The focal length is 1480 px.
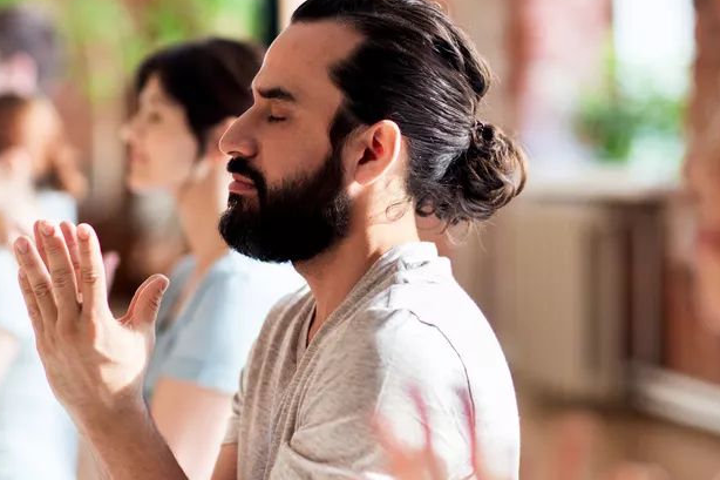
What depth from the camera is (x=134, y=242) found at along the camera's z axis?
9265 mm

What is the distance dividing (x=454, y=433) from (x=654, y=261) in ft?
14.6

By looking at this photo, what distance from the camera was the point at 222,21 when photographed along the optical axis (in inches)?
327

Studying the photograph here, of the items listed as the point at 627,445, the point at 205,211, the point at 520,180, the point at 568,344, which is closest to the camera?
the point at 520,180

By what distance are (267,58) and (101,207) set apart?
8.33 metres

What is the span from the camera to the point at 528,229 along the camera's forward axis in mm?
6168

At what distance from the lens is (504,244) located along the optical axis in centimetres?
641

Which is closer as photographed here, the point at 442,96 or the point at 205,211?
the point at 442,96

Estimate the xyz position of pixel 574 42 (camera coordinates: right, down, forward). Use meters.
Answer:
(0.93, -0.86, 6.46)

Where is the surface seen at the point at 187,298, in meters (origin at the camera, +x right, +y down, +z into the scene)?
(-0.25, 0.08, 2.12)

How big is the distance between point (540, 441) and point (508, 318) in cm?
156

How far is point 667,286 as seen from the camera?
219 inches

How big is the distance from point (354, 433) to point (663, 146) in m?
5.11

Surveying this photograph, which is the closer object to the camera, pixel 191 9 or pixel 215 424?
pixel 215 424

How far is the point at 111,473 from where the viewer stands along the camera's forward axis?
1.34m

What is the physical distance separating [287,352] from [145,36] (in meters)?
7.25

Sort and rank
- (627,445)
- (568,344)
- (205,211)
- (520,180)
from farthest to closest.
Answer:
(568,344) → (627,445) → (205,211) → (520,180)

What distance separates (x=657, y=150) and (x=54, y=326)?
17.0ft

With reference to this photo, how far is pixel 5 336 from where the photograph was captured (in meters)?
2.39

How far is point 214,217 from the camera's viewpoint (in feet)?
6.99

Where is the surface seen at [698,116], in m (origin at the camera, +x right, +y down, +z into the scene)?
(1.12, -0.41, 4.91)

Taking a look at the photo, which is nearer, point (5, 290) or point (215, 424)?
point (215, 424)

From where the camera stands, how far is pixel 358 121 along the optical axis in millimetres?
1444
